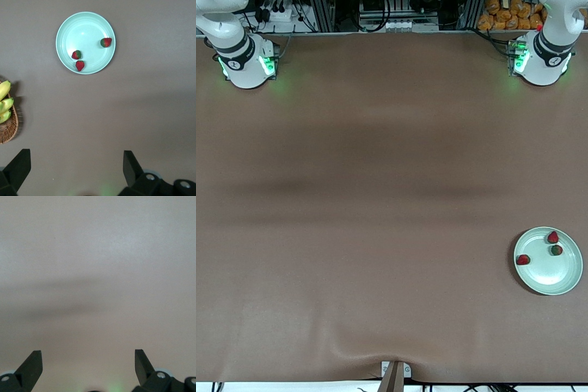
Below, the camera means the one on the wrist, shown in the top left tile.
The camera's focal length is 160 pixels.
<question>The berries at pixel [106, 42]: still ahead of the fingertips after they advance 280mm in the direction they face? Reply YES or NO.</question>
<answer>YES</answer>
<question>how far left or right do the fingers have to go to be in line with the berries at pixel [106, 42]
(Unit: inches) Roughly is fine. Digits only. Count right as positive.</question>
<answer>3</answer>
